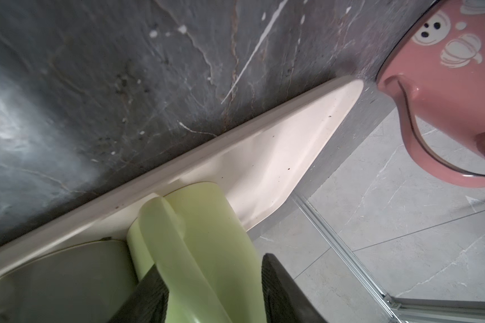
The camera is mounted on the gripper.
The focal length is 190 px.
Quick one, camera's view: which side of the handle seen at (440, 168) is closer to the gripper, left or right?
Left
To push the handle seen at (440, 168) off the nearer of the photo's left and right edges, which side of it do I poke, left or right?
Left
